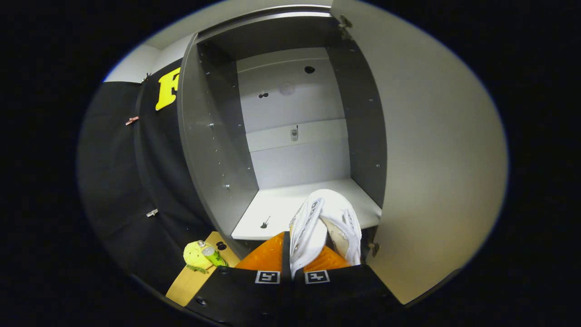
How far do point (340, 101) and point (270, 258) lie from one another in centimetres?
51.0

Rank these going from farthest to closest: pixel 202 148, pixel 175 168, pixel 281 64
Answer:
pixel 175 168, pixel 281 64, pixel 202 148

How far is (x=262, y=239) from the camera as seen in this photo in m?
0.270

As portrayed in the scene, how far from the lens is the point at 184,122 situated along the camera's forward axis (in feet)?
0.612

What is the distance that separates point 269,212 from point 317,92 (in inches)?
17.52

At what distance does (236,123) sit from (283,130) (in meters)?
0.155

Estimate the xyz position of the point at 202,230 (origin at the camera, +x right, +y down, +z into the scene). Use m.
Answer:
(-0.493, 0.383, 0.633)

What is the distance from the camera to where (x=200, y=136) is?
0.234 meters

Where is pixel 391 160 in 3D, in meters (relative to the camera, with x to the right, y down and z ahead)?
(0.167, -0.018, 0.216)

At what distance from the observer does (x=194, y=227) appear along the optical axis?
0.621 metres

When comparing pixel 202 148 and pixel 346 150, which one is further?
pixel 346 150

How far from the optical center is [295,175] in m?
0.513

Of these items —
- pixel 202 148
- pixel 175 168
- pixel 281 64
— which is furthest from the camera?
pixel 175 168

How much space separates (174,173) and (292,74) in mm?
718

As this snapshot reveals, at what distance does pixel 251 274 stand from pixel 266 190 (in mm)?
448

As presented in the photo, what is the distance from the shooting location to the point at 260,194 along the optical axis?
1.562 feet

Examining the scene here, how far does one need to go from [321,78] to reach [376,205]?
18.71 inches

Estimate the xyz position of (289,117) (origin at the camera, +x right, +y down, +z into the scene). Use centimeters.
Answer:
(-1.3, -19.4, 45.7)

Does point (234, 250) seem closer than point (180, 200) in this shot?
Yes

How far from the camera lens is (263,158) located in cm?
49.8

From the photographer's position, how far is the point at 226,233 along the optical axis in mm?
260

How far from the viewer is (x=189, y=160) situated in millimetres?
200

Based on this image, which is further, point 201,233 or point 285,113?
point 201,233
